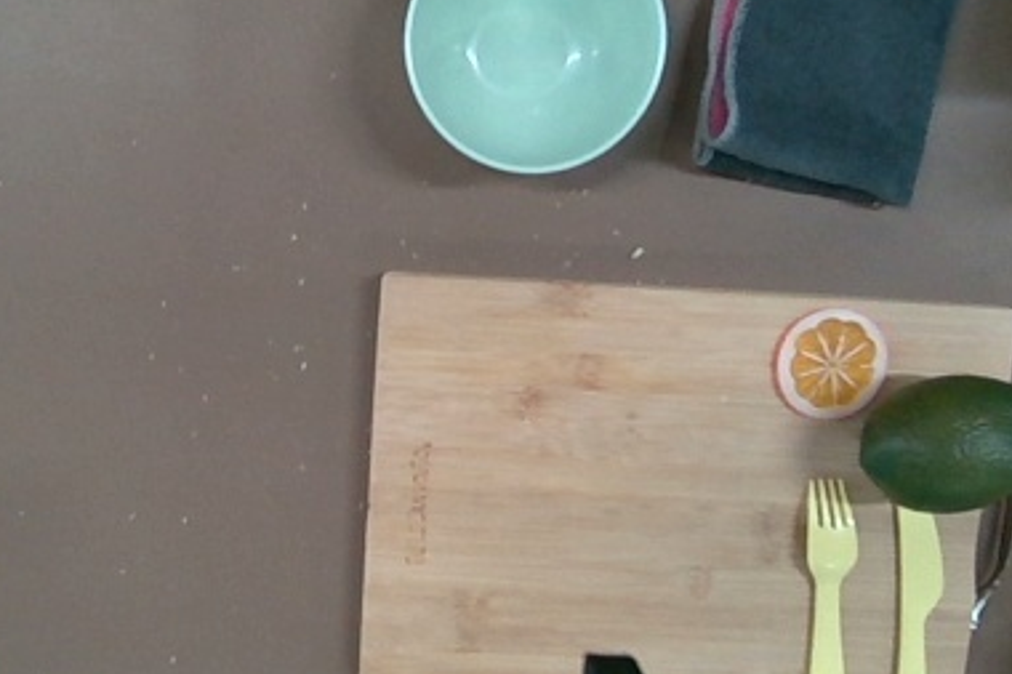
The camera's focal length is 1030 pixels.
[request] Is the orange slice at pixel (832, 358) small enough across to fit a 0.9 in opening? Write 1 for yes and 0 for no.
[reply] 0
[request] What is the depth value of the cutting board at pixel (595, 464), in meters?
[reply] 0.538 m.
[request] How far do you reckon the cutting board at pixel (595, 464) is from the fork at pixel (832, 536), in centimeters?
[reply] 12.7 cm.
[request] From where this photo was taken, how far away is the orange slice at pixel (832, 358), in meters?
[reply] 0.522 m.
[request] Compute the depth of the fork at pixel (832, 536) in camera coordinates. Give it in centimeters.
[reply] 53.0 cm.
